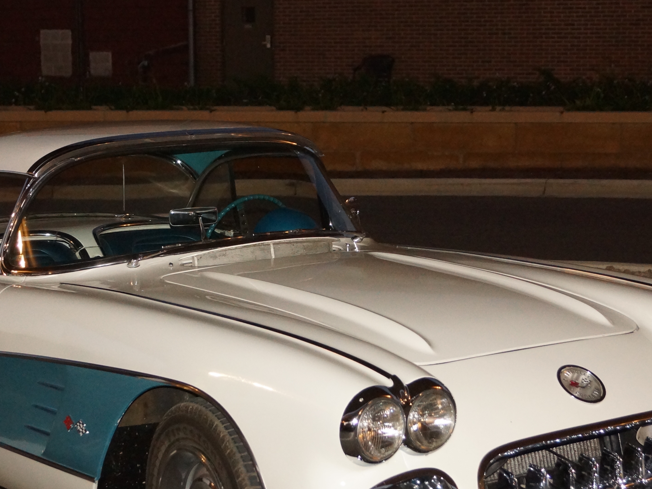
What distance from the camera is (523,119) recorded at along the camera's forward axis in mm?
17408

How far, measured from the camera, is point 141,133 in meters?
5.17

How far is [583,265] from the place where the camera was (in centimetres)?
704

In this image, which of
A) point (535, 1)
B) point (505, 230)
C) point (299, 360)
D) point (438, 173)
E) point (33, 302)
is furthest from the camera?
point (535, 1)

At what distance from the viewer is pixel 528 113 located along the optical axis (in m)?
17.5

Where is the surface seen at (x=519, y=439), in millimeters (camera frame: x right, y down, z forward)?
(548, 552, 3664)

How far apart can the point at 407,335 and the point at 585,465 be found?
2.15ft

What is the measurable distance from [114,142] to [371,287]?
123cm

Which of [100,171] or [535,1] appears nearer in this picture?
[100,171]

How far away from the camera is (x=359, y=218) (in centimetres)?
627

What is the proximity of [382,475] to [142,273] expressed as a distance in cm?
158

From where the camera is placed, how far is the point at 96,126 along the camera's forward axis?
538 centimetres

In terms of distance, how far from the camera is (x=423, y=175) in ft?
55.0

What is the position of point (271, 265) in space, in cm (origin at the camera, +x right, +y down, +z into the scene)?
(-21, 8, 493)

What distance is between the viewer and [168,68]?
2709 cm

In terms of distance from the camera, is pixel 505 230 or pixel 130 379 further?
pixel 505 230

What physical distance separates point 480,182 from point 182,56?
12.7 metres

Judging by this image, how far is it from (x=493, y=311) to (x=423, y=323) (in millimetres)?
330

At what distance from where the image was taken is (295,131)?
59.8ft

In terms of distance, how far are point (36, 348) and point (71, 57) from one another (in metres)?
23.9

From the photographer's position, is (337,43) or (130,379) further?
(337,43)

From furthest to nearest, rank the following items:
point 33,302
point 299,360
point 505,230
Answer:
point 505,230
point 33,302
point 299,360

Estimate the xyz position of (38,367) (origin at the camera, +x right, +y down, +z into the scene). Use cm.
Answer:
(-97, 41, 433)
